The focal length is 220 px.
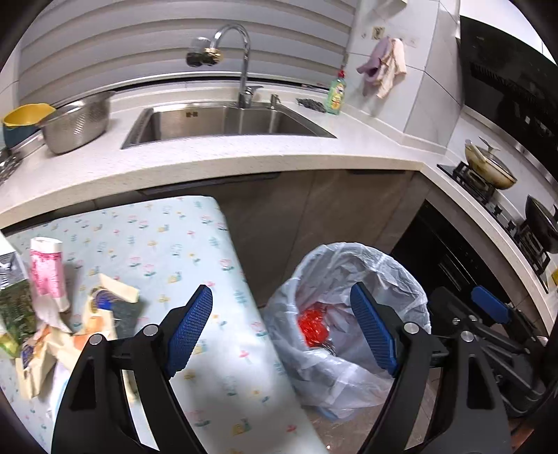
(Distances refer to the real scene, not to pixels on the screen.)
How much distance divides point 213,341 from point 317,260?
19.6 cm

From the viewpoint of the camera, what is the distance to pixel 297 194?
1.757ft

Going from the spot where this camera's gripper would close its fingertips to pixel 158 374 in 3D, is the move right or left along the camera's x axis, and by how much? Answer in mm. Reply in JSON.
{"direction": "left", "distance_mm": 39}

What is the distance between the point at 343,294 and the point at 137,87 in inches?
40.15

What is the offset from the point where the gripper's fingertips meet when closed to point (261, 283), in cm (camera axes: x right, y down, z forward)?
(-6.8, 17.3, 63.5)

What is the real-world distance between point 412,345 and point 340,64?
49.51 inches

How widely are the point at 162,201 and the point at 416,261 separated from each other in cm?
95.0

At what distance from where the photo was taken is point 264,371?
187 mm

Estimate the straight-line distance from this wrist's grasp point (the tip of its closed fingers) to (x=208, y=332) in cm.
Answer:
13.8

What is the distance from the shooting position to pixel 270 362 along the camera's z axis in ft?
0.646

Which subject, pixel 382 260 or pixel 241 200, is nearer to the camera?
pixel 382 260

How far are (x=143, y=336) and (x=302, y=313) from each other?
44.0cm

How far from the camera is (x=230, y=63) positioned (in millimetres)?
707

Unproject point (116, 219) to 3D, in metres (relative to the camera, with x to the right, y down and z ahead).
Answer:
(-0.287, -0.014, 0.299)

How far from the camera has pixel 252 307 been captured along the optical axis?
0.245 meters

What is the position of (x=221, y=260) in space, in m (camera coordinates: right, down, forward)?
(-0.080, 0.045, 0.286)

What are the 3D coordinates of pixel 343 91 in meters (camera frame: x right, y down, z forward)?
(0.290, -0.612, 0.805)

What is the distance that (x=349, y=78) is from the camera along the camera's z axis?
0.883 metres

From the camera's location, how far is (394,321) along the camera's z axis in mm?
77

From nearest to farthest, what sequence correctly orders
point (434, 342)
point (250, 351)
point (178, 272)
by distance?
point (434, 342) → point (250, 351) → point (178, 272)

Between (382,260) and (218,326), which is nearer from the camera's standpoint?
(218,326)

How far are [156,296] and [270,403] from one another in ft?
0.589

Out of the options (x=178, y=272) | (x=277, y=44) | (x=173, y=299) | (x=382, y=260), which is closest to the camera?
(x=173, y=299)

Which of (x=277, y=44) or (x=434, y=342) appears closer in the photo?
(x=434, y=342)

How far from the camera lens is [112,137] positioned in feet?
1.297

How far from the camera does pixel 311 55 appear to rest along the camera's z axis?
2.620ft

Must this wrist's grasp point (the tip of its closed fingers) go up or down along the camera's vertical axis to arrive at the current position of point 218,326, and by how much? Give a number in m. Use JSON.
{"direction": "down", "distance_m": 0.077}
